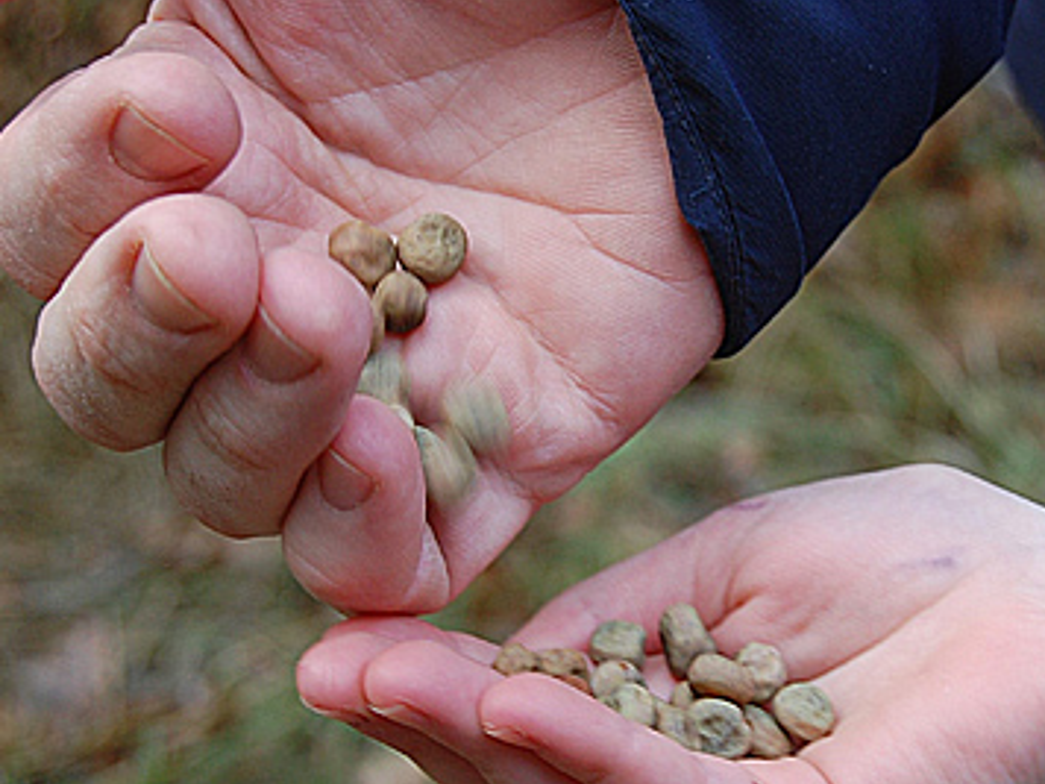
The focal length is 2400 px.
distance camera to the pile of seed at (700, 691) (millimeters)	402
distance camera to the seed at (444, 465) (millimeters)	384
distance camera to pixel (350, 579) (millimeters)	372
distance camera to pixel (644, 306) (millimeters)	403
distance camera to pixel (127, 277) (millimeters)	332
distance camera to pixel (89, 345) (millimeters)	345
